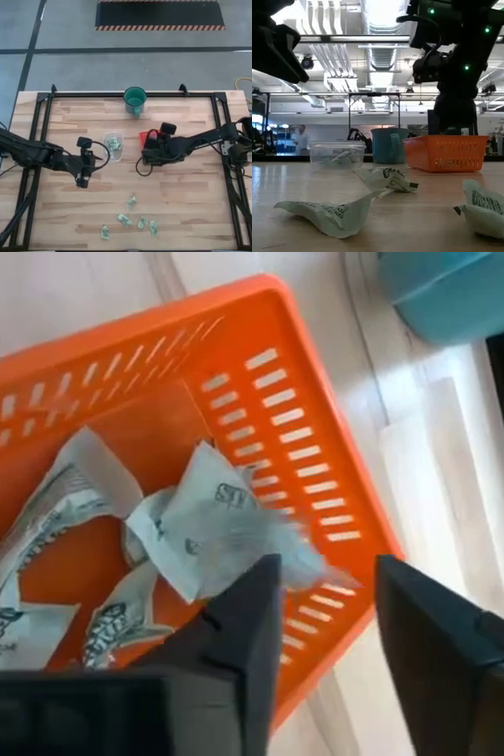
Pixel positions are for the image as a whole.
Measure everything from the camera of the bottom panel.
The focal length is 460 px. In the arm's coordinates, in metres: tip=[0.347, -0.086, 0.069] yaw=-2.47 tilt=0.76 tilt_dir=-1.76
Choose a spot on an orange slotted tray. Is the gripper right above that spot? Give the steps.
Orange slotted tray: pixel (272, 462)
Going straight down, the gripper lands at: (226, 570)
Error right in the image ≈ 0.019 m
Error up in the image ≈ 0.040 m
Image right, in the arm's axes = (cos(yaw), sin(yaw)) = (cos(-2.47), sin(-2.47)) = (-0.783, -0.622)
Image up, in the arm's axes = (-sin(yaw), cos(yaw)) = (0.622, -0.783)
Move = error right × image right + error up × image up = 0.019 × (-0.783, -0.622) + 0.040 × (0.622, -0.783) = (0.010, -0.043) m
Target = tip + move = (0.347, -0.086) + (0.010, -0.043) = (0.357, -0.129) m
Distance to move = √(0.010² + (-0.043)²) = 0.044 m
Lined up (within 0.02 m)? 0.044 ≥ 0.02, so no
